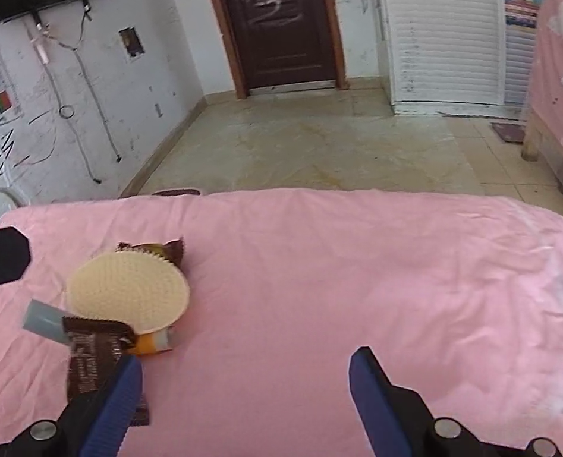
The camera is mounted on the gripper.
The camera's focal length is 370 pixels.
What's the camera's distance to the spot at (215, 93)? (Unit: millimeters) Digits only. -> 2874
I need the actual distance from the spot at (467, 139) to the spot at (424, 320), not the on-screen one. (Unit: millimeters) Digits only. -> 2042
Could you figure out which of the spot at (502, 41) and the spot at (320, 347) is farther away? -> spot at (502, 41)
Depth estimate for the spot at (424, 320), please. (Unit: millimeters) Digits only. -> 171
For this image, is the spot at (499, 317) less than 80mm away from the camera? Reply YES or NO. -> NO.
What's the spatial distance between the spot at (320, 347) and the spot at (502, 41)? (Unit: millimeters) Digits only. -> 2435
